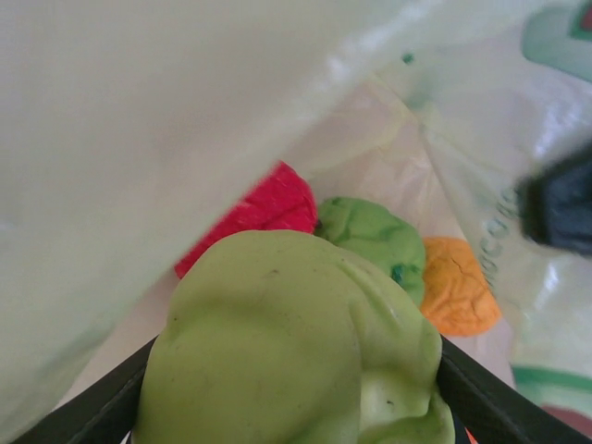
* **viewer distance to the green apple near (296, 342):** 7.7 cm
* **real distance the green apple near (296, 342) to the bag near (140, 138):** 14.0 cm
* **Distance (the orange near (458, 288), the red fruit near (263, 207)):** 13.2 cm
* **distance from camera to the bag near (140, 138):** 17.5 cm
* **lens-to-spot at pixel (205, 380) distance:** 7.6 cm
* **which nearer the orange near (458, 288) vs the red fruit near (263, 207):** The red fruit
* **the spot at pixel (54, 390) observed depth:** 14.4 cm
